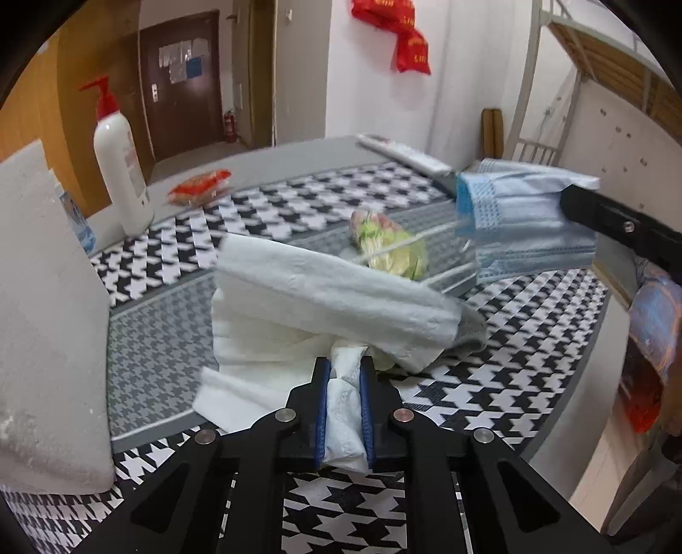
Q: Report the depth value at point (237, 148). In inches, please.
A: Depth: 101.6 in.
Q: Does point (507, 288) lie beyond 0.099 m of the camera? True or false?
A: true
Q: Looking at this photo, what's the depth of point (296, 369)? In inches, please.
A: Somewhere near 5.0 in.
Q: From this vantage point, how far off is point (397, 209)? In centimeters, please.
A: Roughly 27.1 cm from the viewpoint.
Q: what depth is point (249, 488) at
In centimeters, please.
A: About 4.7 cm.
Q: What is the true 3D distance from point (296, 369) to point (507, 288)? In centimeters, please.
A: Somewhere around 19.1 cm.
